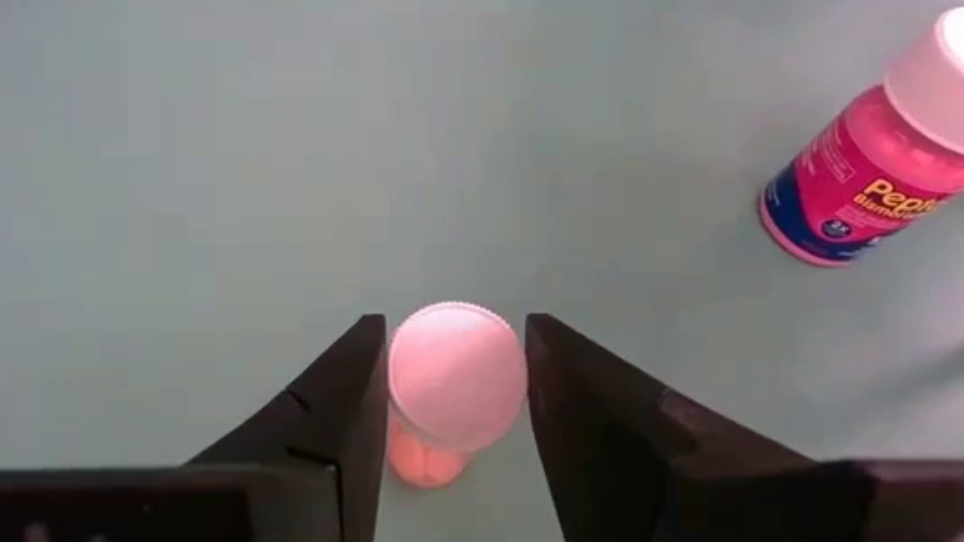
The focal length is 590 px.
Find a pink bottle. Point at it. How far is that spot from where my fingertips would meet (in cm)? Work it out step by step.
Where the fingertips would meet: at (473, 346), depth: about 10.9 cm
Pink bottle: at (903, 151), depth: about 15.3 cm
Forward = object depth - fingertip depth = 15.3 - 10.9 = 4.4 cm
Right of the fingertips: about 11.8 cm
Down from the fingertips: about -4.3 cm
Total distance = sqrt(forward^2 + right^2 + down^2) = sqrt(4.4^2 + 11.8^2 + (-4.3)^2) = 13.3 cm
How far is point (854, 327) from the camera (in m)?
0.183
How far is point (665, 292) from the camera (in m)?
0.182
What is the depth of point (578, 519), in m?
0.082
